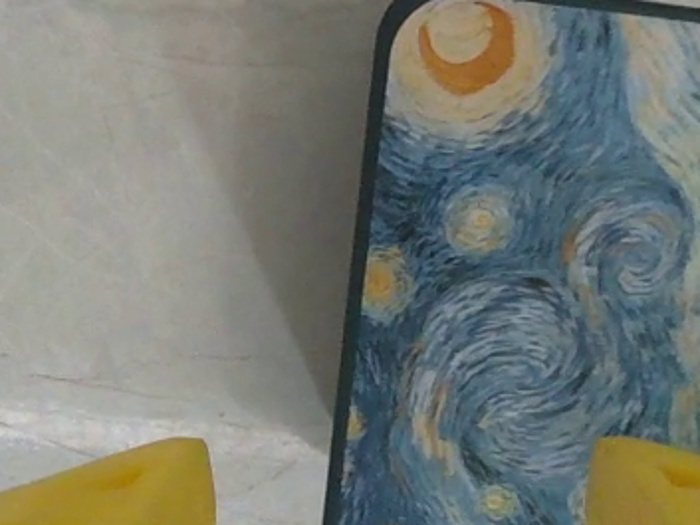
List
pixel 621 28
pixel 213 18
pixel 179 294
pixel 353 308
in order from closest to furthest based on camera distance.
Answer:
pixel 621 28
pixel 353 308
pixel 213 18
pixel 179 294

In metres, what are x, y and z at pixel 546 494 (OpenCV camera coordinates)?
(0.046, 0.054, 0.186)

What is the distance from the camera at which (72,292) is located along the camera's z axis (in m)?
0.222

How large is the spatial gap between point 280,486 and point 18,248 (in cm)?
11.6

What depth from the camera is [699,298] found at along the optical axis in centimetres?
16.8

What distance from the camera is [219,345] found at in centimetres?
24.3

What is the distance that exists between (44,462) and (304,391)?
0.259 feet

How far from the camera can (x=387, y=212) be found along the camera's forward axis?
16.4 centimetres

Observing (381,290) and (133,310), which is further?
(133,310)

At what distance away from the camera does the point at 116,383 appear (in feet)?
0.775

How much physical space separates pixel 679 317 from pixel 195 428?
15.0cm

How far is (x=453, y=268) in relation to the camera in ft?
0.553

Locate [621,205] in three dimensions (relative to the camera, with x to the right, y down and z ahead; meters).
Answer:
(0.058, -0.012, 0.163)

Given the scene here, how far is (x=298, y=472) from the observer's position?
269 millimetres

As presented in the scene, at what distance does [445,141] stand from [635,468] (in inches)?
3.62

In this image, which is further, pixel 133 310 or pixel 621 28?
pixel 133 310

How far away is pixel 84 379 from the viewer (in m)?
0.232

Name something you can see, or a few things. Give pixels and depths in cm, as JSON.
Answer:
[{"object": "painted lid", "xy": [643, 302], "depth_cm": 16.9}]
